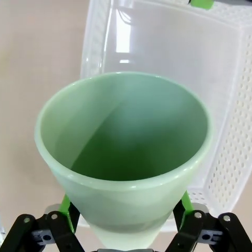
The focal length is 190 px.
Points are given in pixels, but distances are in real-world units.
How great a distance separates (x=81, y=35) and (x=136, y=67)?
8.9 centimetres

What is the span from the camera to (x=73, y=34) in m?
0.238

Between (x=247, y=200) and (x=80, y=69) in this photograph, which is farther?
(x=247, y=200)

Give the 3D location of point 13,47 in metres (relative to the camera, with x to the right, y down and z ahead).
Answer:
(-0.165, -0.118, 0.231)

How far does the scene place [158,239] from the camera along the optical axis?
0.312m

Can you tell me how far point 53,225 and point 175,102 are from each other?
105 millimetres

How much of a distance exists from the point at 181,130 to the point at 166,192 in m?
0.055

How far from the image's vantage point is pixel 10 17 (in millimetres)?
220

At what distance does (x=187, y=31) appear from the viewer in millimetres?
250

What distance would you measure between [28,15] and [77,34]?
8.8 centimetres

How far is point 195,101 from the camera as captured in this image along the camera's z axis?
0.335 feet

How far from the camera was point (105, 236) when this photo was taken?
0.118 m

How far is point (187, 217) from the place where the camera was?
0.102 metres

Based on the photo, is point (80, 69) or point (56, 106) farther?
point (80, 69)

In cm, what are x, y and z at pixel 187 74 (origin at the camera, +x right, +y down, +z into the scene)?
(8.9, -7.5, 26.2)

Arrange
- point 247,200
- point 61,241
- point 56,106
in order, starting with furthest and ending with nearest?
point 247,200 > point 56,106 > point 61,241

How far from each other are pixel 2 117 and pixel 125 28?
22.3 centimetres

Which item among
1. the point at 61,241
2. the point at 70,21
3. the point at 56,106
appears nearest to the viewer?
the point at 61,241

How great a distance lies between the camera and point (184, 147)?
4.68 inches

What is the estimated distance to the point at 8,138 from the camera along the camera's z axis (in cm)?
25.4

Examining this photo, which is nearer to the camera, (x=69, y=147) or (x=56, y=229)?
(x=56, y=229)

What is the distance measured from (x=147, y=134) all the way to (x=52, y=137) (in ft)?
0.236

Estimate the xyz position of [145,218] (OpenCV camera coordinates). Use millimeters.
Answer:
(10, 47, 88)
